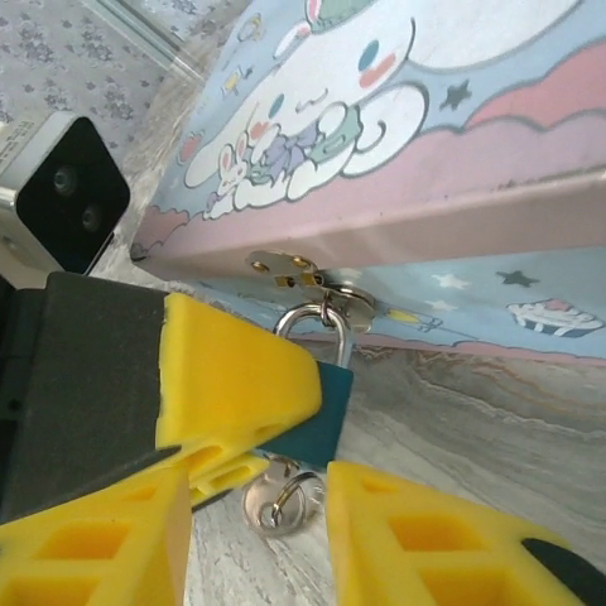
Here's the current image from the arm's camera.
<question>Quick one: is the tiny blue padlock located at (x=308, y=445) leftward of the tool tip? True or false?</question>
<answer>False</answer>
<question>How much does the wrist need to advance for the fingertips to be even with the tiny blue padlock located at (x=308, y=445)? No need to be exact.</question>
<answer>0.02 m</answer>
